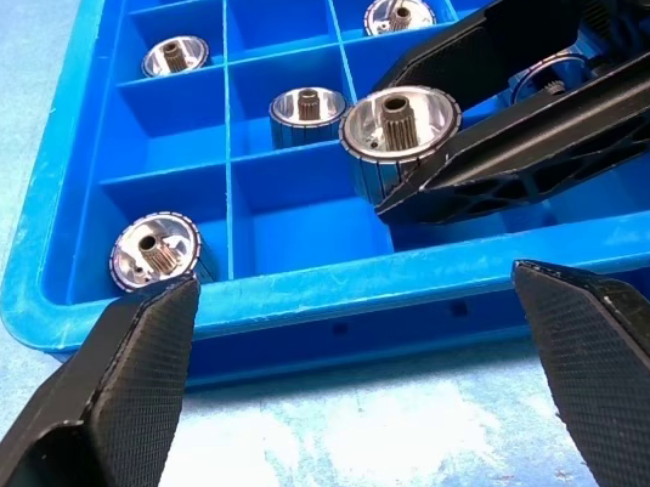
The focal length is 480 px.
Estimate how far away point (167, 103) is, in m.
0.214
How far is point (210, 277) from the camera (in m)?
0.177
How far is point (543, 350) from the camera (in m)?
0.095
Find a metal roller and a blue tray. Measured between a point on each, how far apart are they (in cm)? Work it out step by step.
Metal roller: pixel (399, 125), depth: about 13.4 cm
Blue tray: pixel (321, 287), depth: about 11.9 cm
Difference across the image: about 4.8 cm
Depth difference = 13.4 - 11.9 = 1.5 cm
Straight-line distance = sqrt(difference across the image^2 + depth difference^2) = sqrt(4.8^2 + 1.5^2) = 5.0 cm
